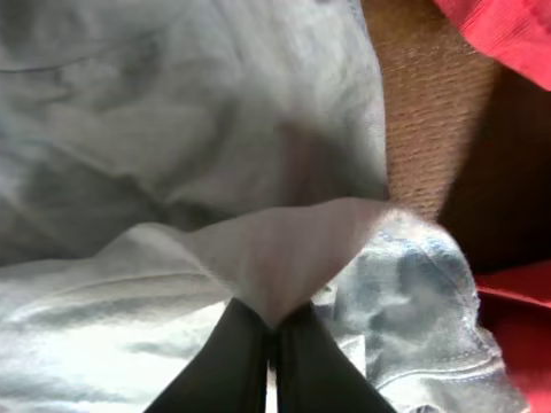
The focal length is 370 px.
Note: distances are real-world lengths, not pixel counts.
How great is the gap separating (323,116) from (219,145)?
0.140ft

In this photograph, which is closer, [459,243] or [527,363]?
[527,363]

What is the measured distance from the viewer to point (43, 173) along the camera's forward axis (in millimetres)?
161

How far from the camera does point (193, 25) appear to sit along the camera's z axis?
0.448ft

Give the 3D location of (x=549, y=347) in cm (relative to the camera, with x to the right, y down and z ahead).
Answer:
(8.6, 4.4, 11.8)

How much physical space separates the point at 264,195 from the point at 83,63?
0.292 ft

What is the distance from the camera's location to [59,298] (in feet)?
0.535

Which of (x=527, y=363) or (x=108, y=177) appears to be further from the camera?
(x=108, y=177)

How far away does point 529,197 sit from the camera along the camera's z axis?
142 millimetres

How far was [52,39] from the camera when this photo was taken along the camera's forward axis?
14.2cm

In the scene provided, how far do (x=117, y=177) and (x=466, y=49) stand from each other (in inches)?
5.71

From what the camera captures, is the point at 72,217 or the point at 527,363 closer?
the point at 527,363

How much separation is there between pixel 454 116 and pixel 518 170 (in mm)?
32

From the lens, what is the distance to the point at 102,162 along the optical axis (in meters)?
0.157

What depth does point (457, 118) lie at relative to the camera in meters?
0.140

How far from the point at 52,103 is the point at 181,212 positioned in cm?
7.0

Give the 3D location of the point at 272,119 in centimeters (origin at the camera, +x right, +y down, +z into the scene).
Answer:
(-0.1, -3.4, 14.5)

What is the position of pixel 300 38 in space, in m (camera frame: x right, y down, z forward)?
(0.009, -0.060, 0.133)

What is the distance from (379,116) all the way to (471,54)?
38mm

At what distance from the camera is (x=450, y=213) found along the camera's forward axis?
0.487ft

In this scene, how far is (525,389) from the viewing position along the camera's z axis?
12.0 cm
